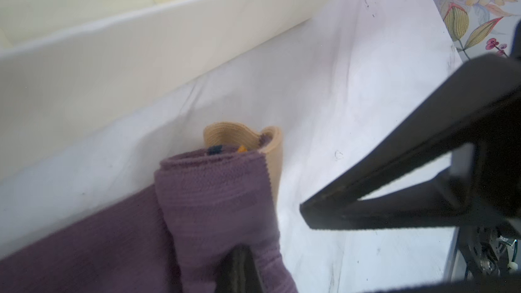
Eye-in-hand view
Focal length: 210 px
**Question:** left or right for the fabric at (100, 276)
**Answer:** left

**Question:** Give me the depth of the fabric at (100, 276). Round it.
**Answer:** approximately 8 cm

